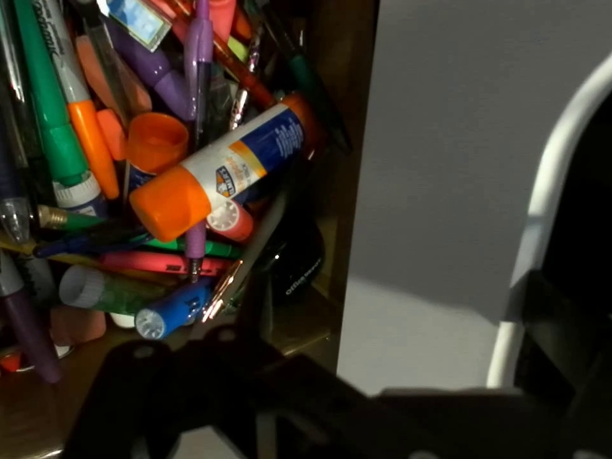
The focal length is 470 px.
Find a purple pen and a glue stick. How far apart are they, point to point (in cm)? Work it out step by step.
Purple pen: at (199, 45), depth ≈ 21.6 cm
Glue stick: at (196, 187), depth ≈ 20.7 cm
Offset across the image ≈ 6.6 cm
Depth offset = 21.6 - 20.7 = 0.9 cm
Straight-line distance = √(offset across the image² + depth offset²) = √(6.6² + 0.9²) = 6.7 cm
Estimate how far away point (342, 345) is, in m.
0.239
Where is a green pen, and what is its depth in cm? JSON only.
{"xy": [63, 220], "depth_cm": 21.4}
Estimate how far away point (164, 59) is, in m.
0.227
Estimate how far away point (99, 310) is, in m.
0.234
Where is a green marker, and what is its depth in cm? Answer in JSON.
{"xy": [60, 142], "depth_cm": 21.8}
